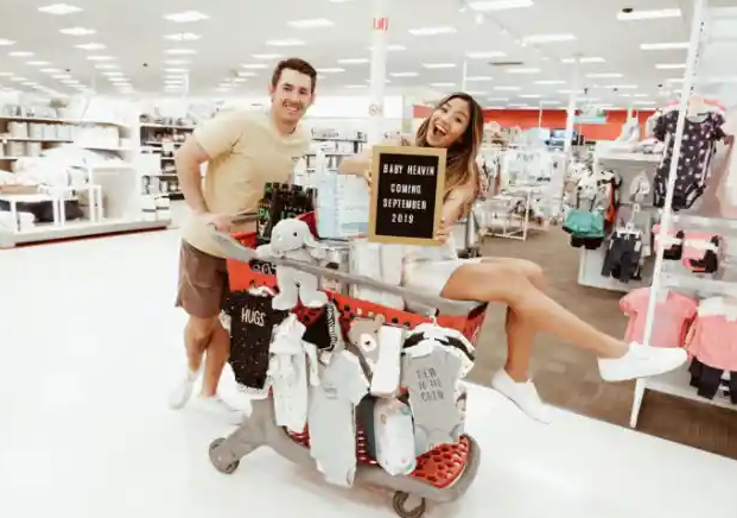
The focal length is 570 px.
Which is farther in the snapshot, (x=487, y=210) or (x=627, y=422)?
(x=487, y=210)

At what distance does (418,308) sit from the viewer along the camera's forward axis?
1875mm

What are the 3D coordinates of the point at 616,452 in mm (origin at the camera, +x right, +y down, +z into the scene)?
(1176, 914, 2692)

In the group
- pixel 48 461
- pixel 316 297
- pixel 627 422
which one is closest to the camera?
pixel 316 297

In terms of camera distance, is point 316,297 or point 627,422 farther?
point 627,422

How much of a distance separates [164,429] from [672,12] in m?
9.67

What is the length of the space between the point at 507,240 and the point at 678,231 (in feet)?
20.9

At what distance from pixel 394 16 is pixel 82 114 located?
5650mm

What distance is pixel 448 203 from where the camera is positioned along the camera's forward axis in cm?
203

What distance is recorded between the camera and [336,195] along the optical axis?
1952 mm

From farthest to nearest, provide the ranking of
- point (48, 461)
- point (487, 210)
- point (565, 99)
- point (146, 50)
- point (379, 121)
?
1. point (565, 99)
2. point (146, 50)
3. point (487, 210)
4. point (379, 121)
5. point (48, 461)

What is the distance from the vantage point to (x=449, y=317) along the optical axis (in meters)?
1.82

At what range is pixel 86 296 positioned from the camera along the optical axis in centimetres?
492

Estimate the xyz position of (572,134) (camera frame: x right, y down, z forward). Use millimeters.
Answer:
(5602, -3404, 15619)

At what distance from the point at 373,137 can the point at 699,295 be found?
396 centimetres

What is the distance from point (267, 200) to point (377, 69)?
4.43m

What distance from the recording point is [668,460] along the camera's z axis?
2.65 m

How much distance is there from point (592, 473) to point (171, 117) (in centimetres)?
1328

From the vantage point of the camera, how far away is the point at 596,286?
648 cm

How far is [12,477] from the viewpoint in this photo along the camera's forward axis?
7.40 feet

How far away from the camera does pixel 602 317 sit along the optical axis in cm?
522

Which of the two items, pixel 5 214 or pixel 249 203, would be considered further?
pixel 5 214

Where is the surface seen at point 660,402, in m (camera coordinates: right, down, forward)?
(1.72, 0.84, 3.34)
